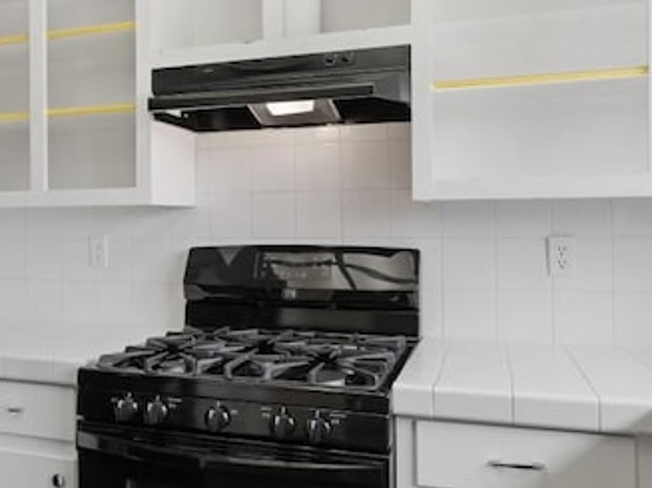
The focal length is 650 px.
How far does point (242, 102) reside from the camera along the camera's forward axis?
67.6 inches

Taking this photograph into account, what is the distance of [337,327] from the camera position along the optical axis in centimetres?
204

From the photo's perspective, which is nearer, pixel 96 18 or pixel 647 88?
pixel 647 88

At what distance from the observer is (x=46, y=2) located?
2077mm

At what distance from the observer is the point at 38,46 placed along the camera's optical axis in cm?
205

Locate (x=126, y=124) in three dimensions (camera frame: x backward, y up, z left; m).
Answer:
(-2.11, 0.40, 0.67)

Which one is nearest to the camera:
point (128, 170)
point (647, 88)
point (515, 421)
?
point (515, 421)

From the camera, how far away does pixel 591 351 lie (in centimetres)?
186

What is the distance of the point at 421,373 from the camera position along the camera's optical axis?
5.13 feet

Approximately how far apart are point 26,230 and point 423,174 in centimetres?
158

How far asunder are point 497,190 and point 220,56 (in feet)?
2.84

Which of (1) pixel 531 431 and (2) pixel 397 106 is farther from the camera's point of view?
(2) pixel 397 106

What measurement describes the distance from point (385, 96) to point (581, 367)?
83cm

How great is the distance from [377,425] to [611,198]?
89cm

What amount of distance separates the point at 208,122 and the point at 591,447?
4.62ft

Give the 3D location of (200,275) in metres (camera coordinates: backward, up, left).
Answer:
(-2.17, -0.11, 0.43)

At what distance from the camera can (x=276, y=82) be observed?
1703 millimetres

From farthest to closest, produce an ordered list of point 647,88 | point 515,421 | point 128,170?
point 128,170
point 647,88
point 515,421

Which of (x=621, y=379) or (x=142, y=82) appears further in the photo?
(x=142, y=82)

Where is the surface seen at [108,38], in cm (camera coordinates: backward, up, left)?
(-210, 69, 73)

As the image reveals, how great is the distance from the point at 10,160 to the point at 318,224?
1.13 meters

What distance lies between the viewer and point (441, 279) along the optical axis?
6.69 ft

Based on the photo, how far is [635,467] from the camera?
1375 millimetres
